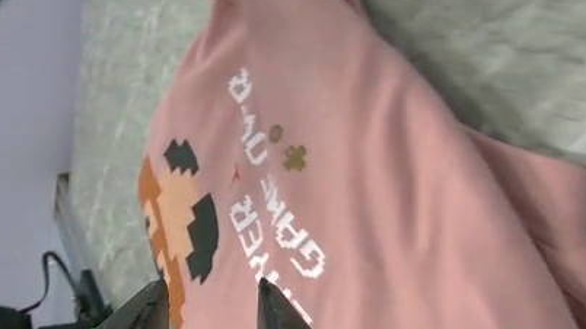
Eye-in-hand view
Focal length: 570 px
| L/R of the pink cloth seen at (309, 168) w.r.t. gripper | right |
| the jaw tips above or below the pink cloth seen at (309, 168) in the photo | below |
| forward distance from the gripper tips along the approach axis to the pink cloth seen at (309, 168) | 6.9 centimeters |
